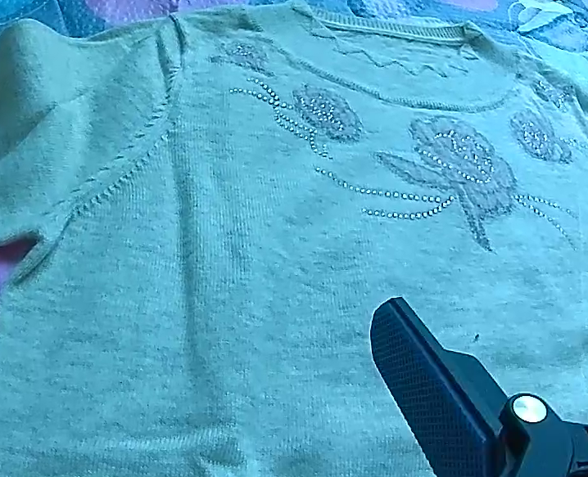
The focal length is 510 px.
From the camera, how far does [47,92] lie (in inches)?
9.37

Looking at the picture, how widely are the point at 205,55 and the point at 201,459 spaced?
24.8 cm

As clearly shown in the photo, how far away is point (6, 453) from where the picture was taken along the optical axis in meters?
0.141

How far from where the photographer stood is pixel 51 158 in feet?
0.739

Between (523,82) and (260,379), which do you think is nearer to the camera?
(260,379)

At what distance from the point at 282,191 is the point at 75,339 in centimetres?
12.2

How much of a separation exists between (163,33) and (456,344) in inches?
10.20

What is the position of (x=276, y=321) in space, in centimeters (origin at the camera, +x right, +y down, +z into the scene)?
(-0.6, 3.3, 20.2)

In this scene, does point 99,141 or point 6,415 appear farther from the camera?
point 99,141

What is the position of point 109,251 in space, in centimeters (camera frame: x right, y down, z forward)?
(-7.8, 0.7, 20.4)

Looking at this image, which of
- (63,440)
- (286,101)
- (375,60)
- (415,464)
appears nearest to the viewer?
(63,440)

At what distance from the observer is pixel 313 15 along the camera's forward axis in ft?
1.191

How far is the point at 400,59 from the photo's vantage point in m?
0.359

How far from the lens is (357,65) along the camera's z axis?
0.338 meters

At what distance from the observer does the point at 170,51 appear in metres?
0.299

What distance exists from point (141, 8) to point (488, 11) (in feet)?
1.144

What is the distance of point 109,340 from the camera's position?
0.586 feet

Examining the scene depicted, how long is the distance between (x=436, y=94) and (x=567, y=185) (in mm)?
114

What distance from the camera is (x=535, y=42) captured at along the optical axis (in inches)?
17.50

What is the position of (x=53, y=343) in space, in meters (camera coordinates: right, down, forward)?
(-0.089, 0.042, 0.173)

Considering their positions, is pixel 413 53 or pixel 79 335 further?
pixel 413 53

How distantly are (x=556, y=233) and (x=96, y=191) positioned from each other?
0.260m

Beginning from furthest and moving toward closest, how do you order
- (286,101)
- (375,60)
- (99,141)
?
(375,60)
(286,101)
(99,141)
